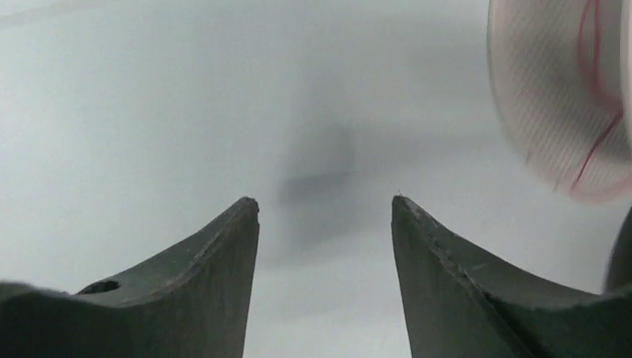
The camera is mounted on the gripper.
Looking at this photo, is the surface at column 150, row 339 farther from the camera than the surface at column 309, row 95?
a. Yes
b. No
b.
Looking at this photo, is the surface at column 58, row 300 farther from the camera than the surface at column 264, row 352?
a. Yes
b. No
b.
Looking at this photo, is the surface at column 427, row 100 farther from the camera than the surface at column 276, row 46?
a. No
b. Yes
b.
